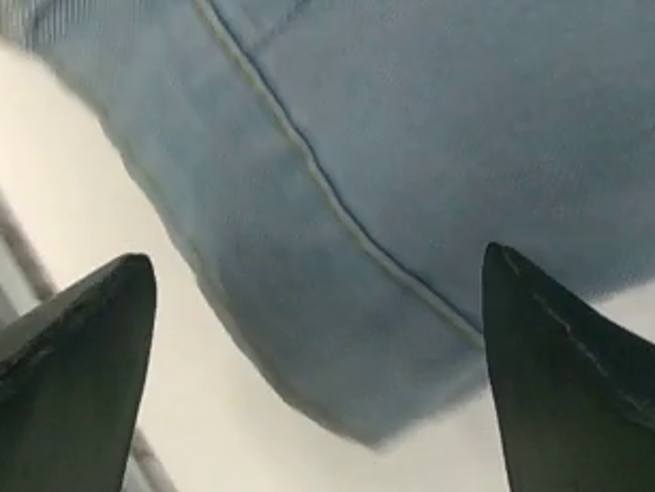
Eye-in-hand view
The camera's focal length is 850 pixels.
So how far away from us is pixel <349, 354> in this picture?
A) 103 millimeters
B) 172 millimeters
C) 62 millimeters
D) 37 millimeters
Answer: B)
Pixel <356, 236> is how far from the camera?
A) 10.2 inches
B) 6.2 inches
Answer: B)
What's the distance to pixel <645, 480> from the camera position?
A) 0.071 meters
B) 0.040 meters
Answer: A)
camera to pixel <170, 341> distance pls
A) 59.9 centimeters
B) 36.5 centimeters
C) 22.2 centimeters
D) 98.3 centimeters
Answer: C)
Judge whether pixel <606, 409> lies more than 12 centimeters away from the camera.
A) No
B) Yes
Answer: A)
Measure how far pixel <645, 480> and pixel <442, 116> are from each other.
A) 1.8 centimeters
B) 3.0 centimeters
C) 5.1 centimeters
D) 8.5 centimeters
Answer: D)
